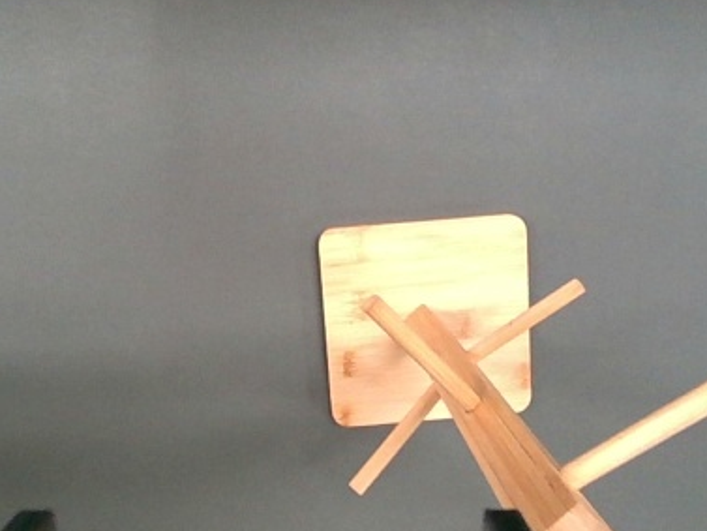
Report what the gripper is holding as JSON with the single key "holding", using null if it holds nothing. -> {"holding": null}
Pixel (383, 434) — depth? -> 596 mm
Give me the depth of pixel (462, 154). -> 568 mm
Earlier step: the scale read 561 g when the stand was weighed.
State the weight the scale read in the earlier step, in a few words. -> 561 g
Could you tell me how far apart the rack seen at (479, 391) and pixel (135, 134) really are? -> 333 mm
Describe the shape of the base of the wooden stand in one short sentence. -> The base is a square with rounded corners.
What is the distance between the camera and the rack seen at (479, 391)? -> 373 mm
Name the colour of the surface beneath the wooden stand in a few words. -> Dark grey
